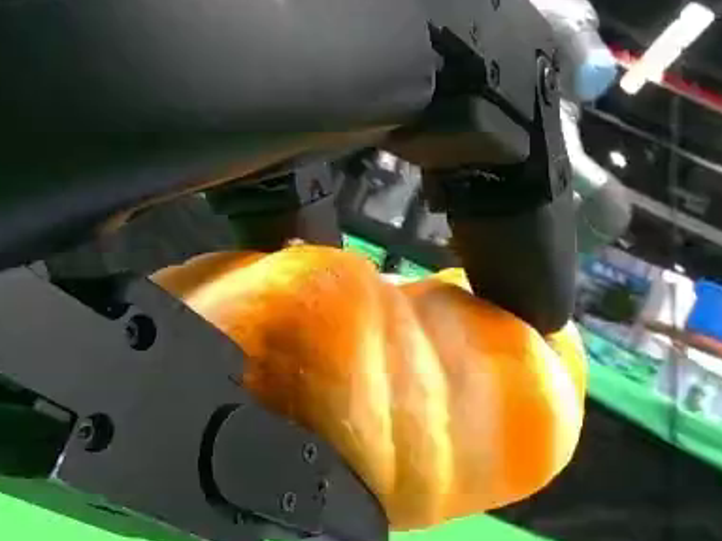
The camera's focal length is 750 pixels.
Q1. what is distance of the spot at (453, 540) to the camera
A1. 1.4 ft

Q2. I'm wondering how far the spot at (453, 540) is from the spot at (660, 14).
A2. 19.3 ft

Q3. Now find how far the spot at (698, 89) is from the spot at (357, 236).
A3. 18.8 ft

